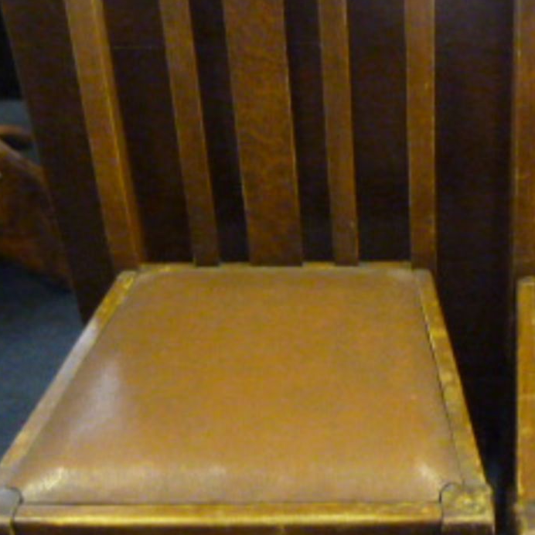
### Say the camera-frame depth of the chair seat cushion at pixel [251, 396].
1.70 meters

